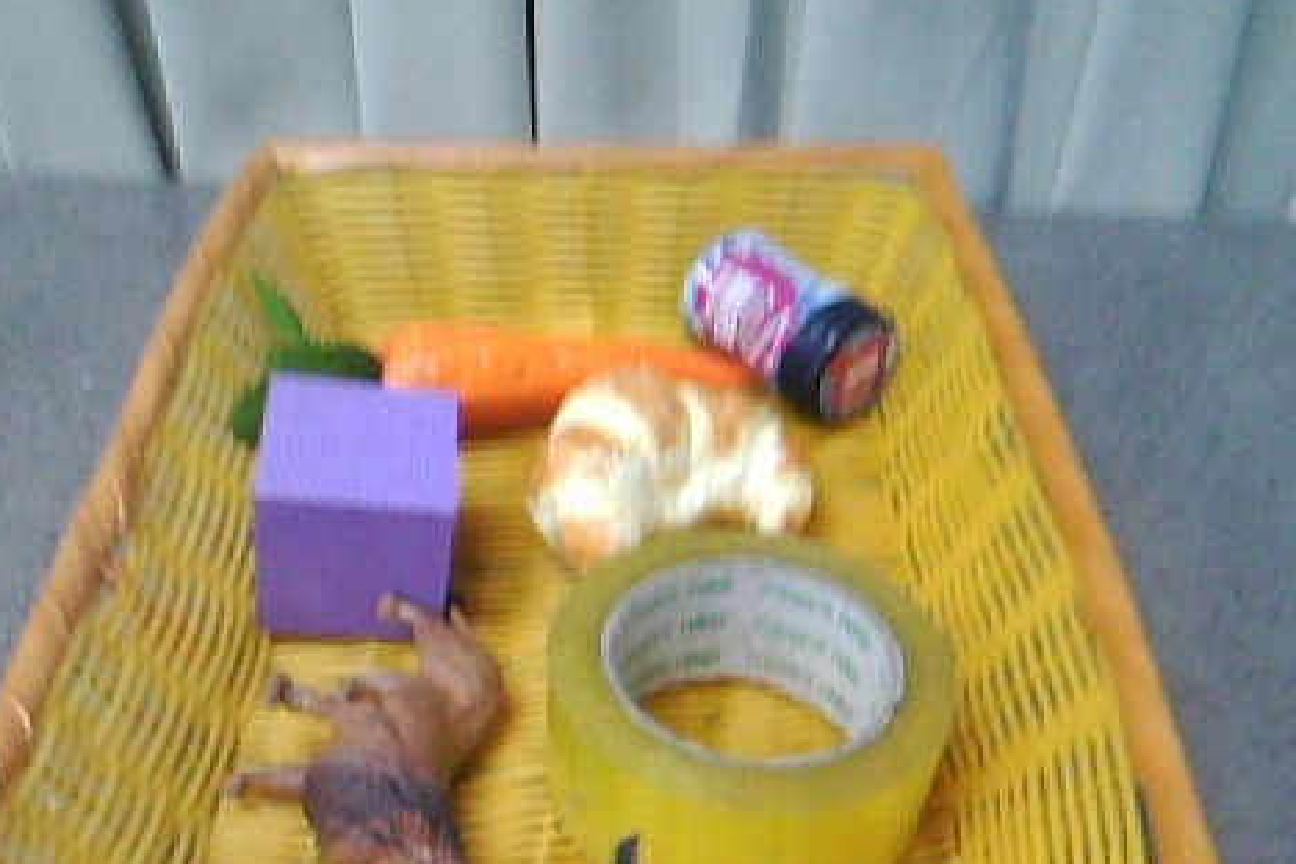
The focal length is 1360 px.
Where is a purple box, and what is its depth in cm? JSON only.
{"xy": [355, 483], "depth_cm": 40.7}
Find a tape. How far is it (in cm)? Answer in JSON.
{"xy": [768, 837], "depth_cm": 33.5}
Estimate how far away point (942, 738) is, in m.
0.350
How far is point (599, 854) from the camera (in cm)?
36.6
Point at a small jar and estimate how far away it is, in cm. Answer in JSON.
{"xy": [762, 308], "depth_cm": 50.8}
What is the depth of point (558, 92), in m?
0.666
